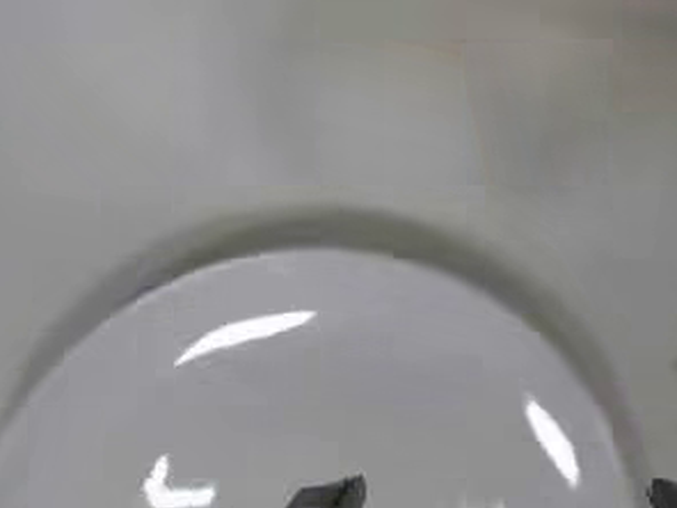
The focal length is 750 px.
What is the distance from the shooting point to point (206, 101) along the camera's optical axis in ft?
1.305

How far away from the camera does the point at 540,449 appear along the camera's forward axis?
36.6 cm

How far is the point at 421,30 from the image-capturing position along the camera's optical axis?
400 mm

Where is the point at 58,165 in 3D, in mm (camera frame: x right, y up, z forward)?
(-132, 41, 396)

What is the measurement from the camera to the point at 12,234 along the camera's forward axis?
393 millimetres

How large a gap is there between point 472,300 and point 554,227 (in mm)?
68

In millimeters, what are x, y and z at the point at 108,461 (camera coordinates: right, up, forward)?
(-107, -98, 371)

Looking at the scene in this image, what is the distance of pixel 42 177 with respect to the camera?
39.5 centimetres

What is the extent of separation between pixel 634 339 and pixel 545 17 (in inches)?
7.07

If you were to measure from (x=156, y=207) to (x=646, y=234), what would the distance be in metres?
0.253

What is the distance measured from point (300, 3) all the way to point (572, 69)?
14.6 centimetres

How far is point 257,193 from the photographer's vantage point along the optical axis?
392 millimetres

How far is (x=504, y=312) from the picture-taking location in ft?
1.173

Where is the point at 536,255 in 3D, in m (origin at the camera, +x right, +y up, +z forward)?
(0.105, 0.000, 0.386)

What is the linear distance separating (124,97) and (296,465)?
20.0 centimetres

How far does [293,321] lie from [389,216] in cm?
7.3

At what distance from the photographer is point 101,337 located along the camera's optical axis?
0.363 m

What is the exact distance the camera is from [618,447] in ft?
1.229
